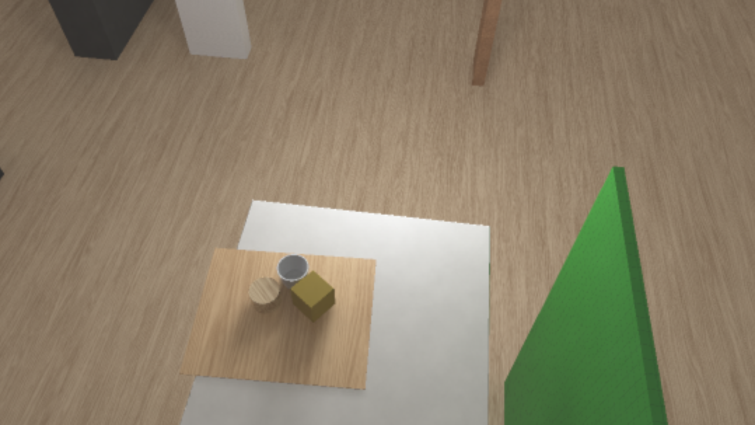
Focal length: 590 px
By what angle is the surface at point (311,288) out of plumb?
About 90 deg.
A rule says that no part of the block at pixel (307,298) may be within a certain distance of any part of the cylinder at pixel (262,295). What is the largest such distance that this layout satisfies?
About 0.9in.
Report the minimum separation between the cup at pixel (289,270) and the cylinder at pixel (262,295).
About 0.4in.
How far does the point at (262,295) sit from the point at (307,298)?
About 3.5in.
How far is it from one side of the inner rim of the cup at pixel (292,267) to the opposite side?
About 2.2in.
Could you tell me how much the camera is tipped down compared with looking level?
About 52 deg.
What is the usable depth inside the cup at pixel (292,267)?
About 1.6in.
